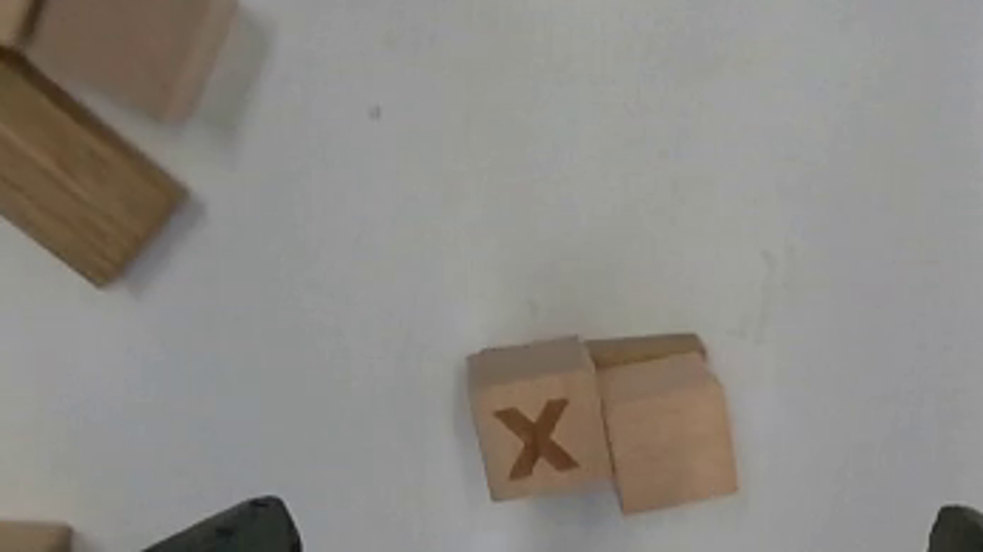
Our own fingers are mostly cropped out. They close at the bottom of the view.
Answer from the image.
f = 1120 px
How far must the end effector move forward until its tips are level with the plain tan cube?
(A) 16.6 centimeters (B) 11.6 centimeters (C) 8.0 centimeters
C

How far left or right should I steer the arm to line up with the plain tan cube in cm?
right 1.0 centimeters

